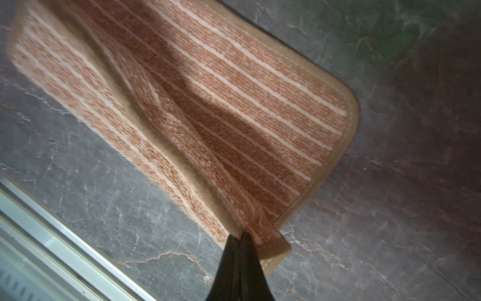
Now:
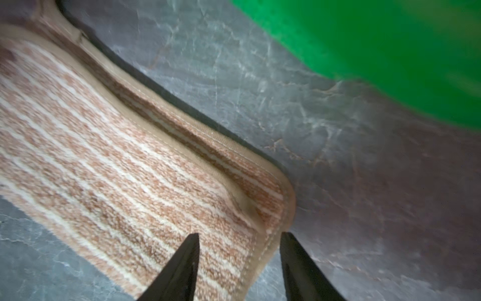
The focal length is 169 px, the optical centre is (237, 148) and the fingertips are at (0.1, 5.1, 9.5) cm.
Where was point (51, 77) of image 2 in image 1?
out of view
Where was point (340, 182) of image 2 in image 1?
[420, 87]
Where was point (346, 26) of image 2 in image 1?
out of view
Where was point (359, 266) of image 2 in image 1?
[420, 174]
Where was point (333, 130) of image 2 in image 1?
[426, 28]
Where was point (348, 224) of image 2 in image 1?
[419, 132]
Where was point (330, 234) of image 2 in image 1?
[398, 141]
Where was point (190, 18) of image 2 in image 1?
out of view
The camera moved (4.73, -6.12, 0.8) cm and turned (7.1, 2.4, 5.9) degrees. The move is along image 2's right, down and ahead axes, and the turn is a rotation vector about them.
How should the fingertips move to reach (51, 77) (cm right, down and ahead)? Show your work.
Same point in image 1: out of view, so can't triangulate
Estimated depth ≈ 13.2 cm
Right of the camera ≈ -14.6 cm
Down from the camera ≈ -5.2 cm
From the fingertips = (right, down, depth) - fingertips = (-14.6, -5.2, 13.2) - (0.1, 5.1, 9.5) = (-14.7, -10.3, 3.7) cm
Between the fingers? no
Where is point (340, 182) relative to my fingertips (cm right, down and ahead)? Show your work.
Same point in image 1: (420, 87)
Lens distortion: small
With the camera's turn undone = (420, 87) rotated by (-7.1, -2.4, -5.9) degrees = (393, 95)
Disparity in y = 95 - 182 = -87 px
Pixels from centre = 95 - 148 = -53 px
Depth = (focal length * move down - pixels from centre * move ahead) / disparity = (169 * (-6.12) - (-53) * 0.8) / (-87) = (-1034.28 - (-42.4)) / (-87) = -991.88 / (-87) = 11.4 cm
Right of the camera ≈ 7.0 cm
Down from the camera ≈ 2.1 cm
From the fingertips = (right, down, depth) - fingertips = (7.0, 2.1, 11.4) - (0.1, 5.1, 9.5) = (6.9, -3.0, 1.9) cm
Between the fingers? no
